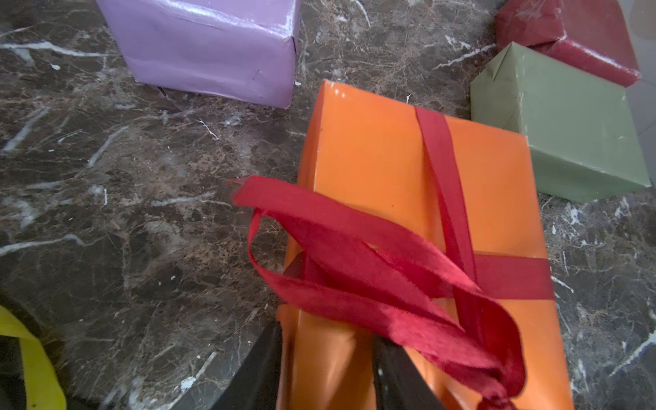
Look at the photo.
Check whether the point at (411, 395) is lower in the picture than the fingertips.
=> Yes.
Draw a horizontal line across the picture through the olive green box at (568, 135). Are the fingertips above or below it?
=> The fingertips appear below the olive green box at (568, 135) in the picture.
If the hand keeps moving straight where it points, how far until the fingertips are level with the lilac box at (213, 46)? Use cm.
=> Roughly 14.1 centimeters.
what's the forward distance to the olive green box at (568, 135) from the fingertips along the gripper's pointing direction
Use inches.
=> About 7.1 inches, forward only.
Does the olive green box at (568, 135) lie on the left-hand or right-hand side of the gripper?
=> From what I can see, right.
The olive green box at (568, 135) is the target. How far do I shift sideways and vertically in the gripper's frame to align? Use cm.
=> Move 25.3 centimeters to the right and 4.1 centimeters up.
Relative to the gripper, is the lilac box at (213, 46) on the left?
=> yes
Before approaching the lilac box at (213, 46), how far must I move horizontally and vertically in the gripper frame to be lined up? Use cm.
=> The in-plane displacement from the gripper axis to the lilac box at (213, 46) amounts to 8.4 centimeters to the left and 10.9 centimeters up.
